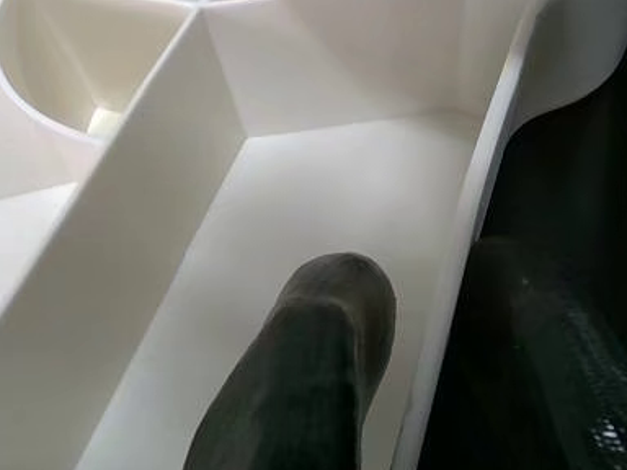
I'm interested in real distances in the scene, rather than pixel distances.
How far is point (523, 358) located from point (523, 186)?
0.063m

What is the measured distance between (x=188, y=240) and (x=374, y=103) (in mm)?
50

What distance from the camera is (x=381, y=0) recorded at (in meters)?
0.115

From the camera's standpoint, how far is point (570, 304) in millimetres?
71

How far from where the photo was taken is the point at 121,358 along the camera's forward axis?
0.427 feet

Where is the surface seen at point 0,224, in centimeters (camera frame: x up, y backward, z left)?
(0.2, -15.3, 7.0)

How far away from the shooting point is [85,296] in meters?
0.117

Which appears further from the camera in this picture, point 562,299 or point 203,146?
point 203,146

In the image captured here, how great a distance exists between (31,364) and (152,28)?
66 millimetres

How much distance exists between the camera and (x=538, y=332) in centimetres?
6.6

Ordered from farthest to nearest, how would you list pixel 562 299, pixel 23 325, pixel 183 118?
1. pixel 183 118
2. pixel 23 325
3. pixel 562 299

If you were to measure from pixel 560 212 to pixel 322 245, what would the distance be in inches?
1.93

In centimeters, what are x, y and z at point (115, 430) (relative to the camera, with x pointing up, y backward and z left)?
(-3.6, -12.5, 3.7)

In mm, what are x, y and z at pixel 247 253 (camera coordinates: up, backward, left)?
(-4, -143, 14)

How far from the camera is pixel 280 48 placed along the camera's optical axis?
124mm

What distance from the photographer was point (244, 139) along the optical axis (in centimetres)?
15.7

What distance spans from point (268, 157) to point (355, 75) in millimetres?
36

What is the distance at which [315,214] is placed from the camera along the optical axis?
14.5cm

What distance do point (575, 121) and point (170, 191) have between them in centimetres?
8.2

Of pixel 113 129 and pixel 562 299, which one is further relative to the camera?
pixel 113 129

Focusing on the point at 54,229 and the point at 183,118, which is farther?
the point at 183,118

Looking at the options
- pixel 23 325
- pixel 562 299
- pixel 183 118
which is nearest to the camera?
pixel 562 299

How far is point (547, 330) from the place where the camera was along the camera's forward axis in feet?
0.215
